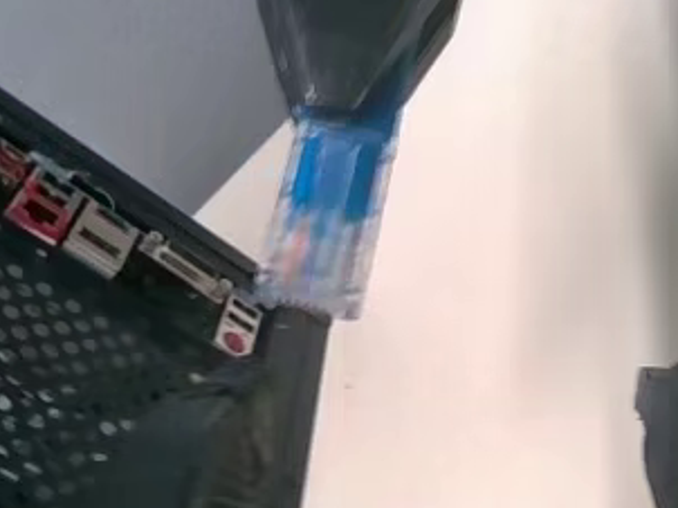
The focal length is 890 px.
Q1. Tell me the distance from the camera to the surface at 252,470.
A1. 8.8 centimetres

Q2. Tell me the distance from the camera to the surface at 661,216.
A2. 24.4 centimetres

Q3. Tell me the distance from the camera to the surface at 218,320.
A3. 33.7 centimetres

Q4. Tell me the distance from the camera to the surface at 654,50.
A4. 29.6 centimetres

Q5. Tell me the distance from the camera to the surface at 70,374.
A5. 27.5 centimetres

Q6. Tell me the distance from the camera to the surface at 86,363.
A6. 28.2 centimetres

